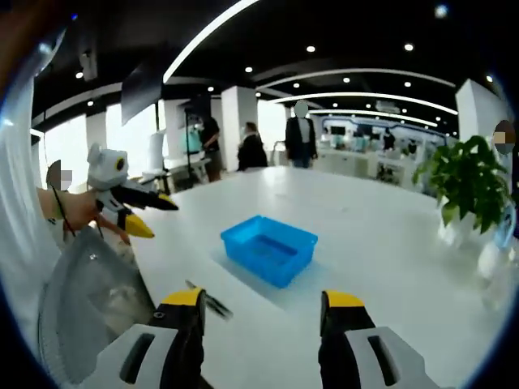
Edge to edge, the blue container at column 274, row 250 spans 18.1 cm.
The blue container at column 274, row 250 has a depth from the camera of 37.4 cm.
